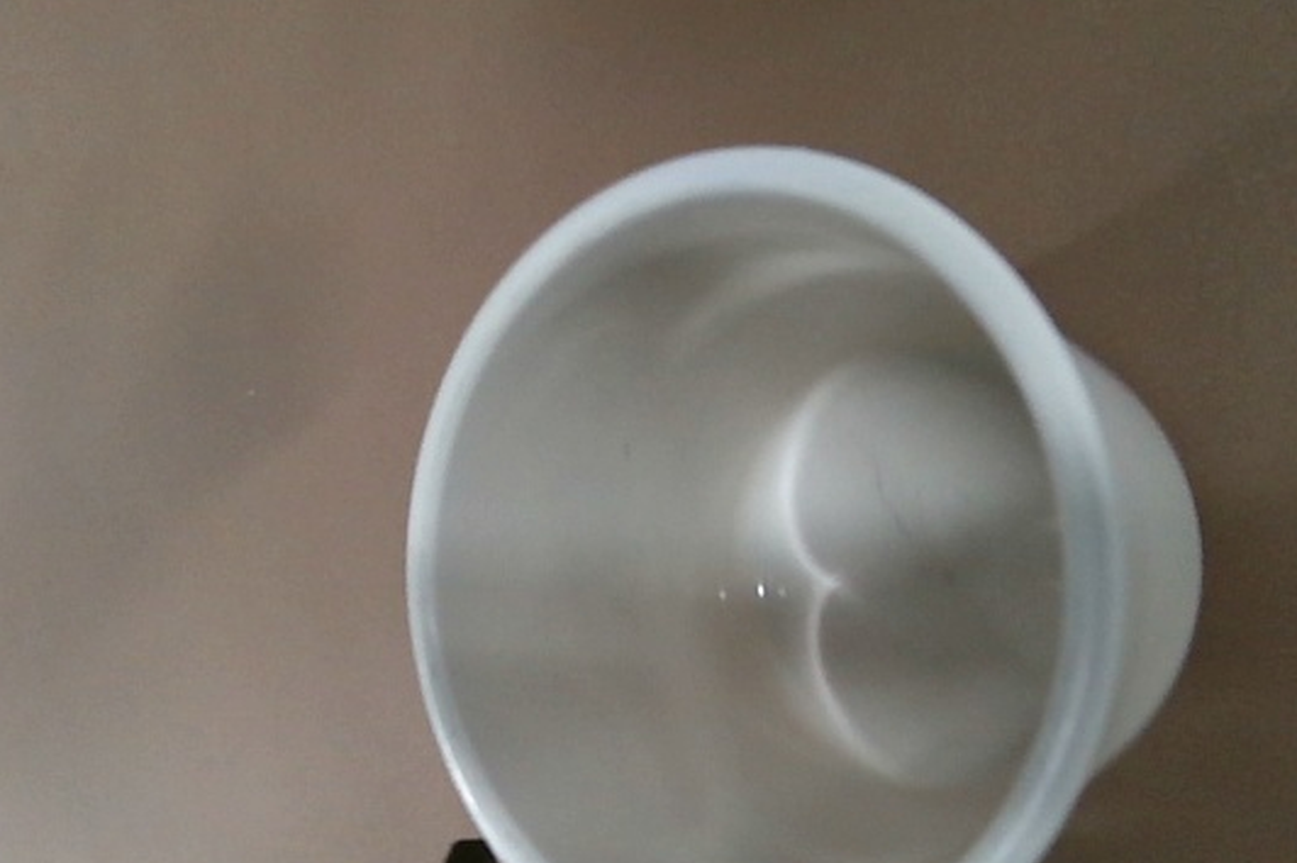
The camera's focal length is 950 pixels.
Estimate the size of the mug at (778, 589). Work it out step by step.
True size ~ 9.4 cm
Edge pixels: (487, 299), (1043, 854)
Size in the image = sqrt((1043 - 487)**2 + (854 - 299)**2) = 786 px
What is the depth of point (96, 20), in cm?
36.6
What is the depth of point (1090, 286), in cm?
15.5
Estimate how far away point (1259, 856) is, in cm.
15.3
